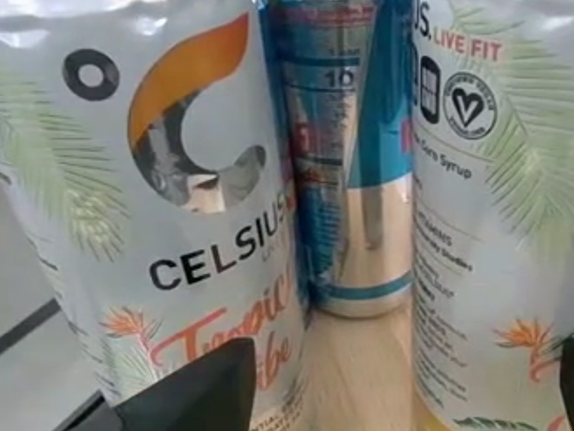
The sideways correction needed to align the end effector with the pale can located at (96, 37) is 48 millimeters to the left.
